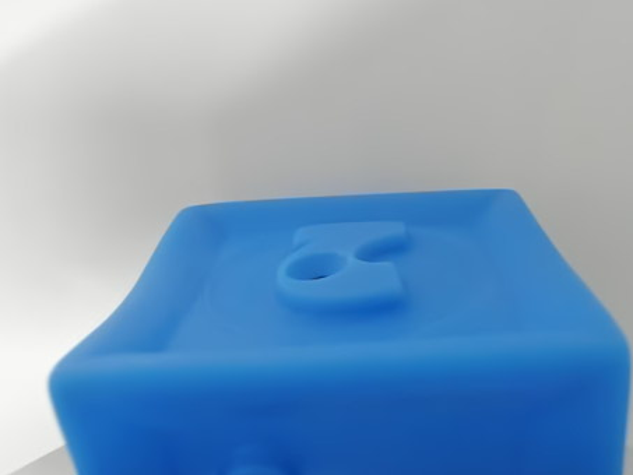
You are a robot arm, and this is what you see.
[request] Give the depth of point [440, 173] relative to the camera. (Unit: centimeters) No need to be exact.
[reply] 13
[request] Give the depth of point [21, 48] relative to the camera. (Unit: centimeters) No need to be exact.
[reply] 13
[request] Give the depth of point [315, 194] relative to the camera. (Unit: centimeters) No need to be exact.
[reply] 14
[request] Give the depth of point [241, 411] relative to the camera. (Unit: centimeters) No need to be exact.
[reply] 7
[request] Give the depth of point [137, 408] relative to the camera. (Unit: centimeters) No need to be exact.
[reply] 7
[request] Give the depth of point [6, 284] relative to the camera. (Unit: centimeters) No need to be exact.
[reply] 15
